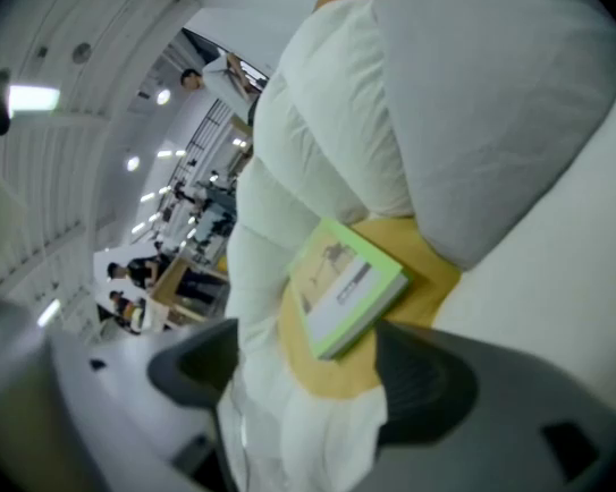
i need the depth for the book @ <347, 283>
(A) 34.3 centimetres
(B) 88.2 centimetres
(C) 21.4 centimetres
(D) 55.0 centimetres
(C) 21.4 centimetres
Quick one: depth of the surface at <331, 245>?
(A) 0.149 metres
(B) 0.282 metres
(B) 0.282 metres
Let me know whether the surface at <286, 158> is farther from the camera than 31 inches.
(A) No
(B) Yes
(A) No
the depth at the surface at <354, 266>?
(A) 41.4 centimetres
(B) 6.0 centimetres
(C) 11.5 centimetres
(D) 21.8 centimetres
(D) 21.8 centimetres
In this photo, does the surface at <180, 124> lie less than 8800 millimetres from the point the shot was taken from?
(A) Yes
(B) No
(A) Yes
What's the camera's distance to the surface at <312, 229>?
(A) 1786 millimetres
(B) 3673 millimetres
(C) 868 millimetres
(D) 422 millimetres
(D) 422 millimetres
